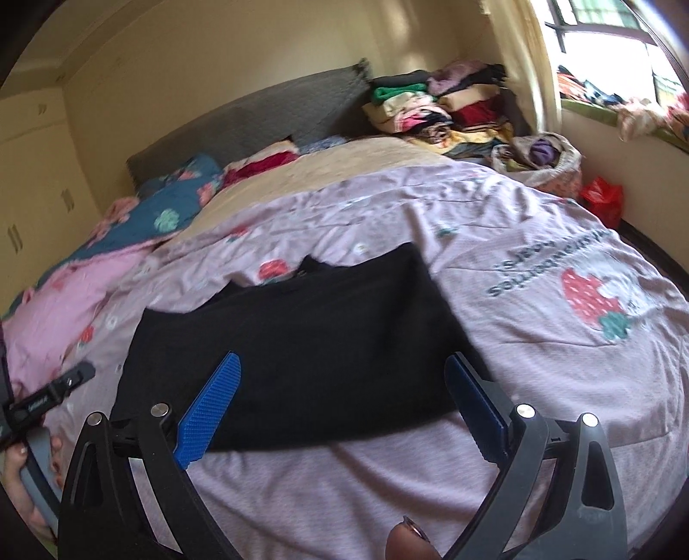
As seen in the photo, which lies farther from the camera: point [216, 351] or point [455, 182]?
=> Point [455, 182]
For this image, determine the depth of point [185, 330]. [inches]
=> 12.3 inches
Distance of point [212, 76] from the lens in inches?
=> 60.0 inches
